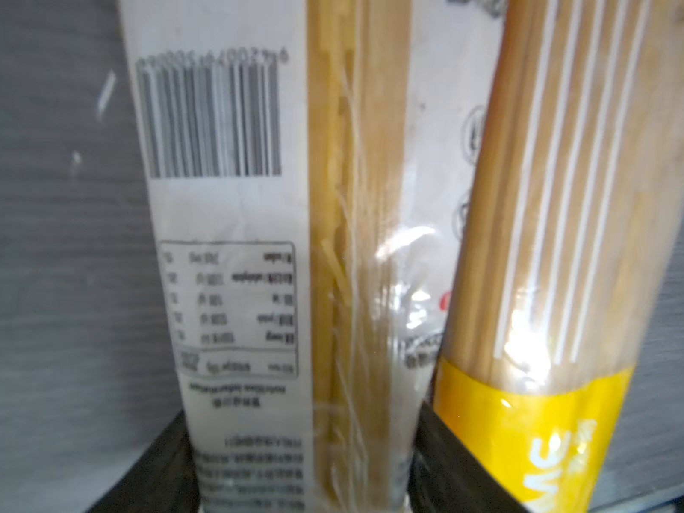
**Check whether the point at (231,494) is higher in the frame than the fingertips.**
No

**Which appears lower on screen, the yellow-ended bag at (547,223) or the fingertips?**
The fingertips

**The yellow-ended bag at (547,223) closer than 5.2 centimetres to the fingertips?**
No

